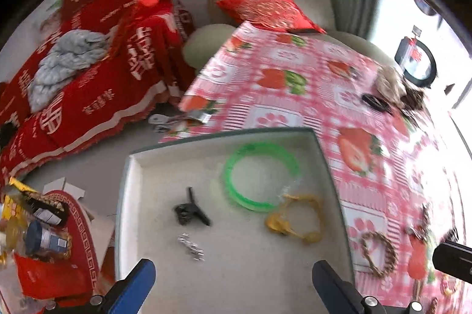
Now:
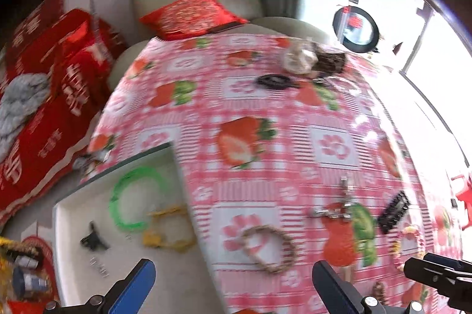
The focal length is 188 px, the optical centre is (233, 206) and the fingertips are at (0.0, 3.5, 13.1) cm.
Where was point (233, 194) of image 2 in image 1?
[354, 196]
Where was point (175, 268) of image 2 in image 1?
[300, 261]
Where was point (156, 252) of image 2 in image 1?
[280, 240]
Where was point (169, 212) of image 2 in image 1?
[303, 200]
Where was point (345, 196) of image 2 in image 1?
[424, 221]
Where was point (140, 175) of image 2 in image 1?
[263, 151]
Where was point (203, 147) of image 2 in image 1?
[325, 143]
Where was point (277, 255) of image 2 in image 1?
[382, 261]
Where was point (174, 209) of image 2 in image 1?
[310, 198]
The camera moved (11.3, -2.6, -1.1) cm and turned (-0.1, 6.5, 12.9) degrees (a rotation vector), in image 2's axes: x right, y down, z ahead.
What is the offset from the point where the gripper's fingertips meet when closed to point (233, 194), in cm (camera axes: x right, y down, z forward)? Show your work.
Same point in image 1: (354, 196)
Lens distortion: too large to triangulate
Depth ≈ 21.0 cm
Right of the camera = (x − centre x) × depth ÷ focal length = (233 − 233) × 21.0 ÷ 188 = 0.0 cm
Down from the camera = (y − centre y) × depth ÷ focal length = (194 − 206) × 21.0 ÷ 188 = -1.3 cm
From the fingertips = (right, down, depth) − fingertips = (0.0, -1.3, 21.0) − (0.0, 3.5, 13.1) = (0.0, -4.8, 7.9) cm
Would closing now pinch that exact spot? no
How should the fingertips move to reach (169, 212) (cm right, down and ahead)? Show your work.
Same point in image 1: (303, 200)
Lens distortion: small
Without the rotation = (303, 200) rotated by (0.1, -6.5, -12.9) degrees = (277, 187)
Shift in x = 277 − 169 = 108 px
Pixels from centre = 277 − 233 = 44 px
Depth = (focal length × move right − pixels from centre × move ahead) ÷ shift = (188 × 11.3 − 44 × (-1.1)) ÷ 108 = (2124.4 − (-48.4)) ÷ 108 = 2172.8 ÷ 108 = 20.1 cm
Right of the camera ≈ -7.1 cm
Down from the camera ≈ 0.7 cm
From the fingertips = (right, down, depth) − fingertips = (-7.1, 0.7, 20.1) − (0.0, 3.5, 13.1) = (-7.1, -2.8, 7.0) cm
Would closing now pinch that exact spot? no
